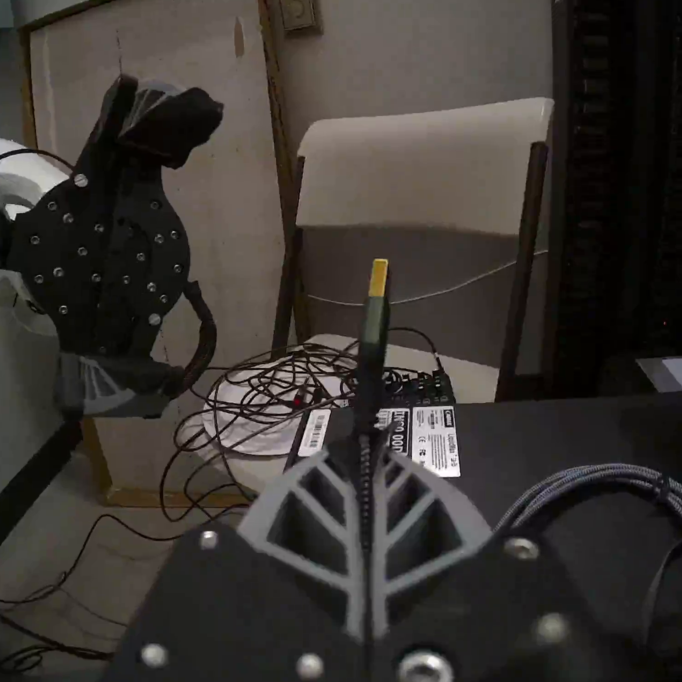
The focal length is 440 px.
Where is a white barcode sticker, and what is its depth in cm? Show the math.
Pixel: (435, 436)
Edges: (411, 443), (457, 440)
Size in the image = sqrt((457 - 411)^2 + (443 - 440)^2) = 46 px
Actual size: about 3.1 cm
Depth = focal length * actual size / size in the image = 440 * 3.1 / 46 = 29.7 cm
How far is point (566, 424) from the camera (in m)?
0.299
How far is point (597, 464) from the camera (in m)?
0.264
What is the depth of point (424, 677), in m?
0.051
